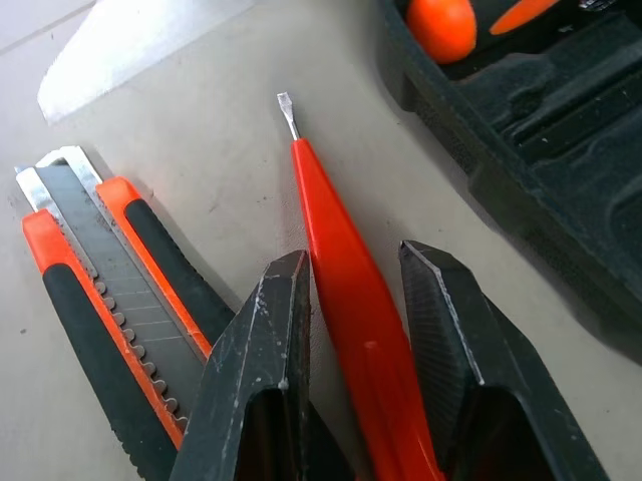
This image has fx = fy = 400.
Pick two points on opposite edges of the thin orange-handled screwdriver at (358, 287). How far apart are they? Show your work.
True span ≈ 1.6 cm
Opposite edges: (320, 300), (383, 279)
Span in pixels = √((383 - 320)² + (300 - 279)²) = 66 px
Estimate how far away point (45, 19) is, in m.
0.141
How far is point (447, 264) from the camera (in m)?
0.092
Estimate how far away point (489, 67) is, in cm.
11.0
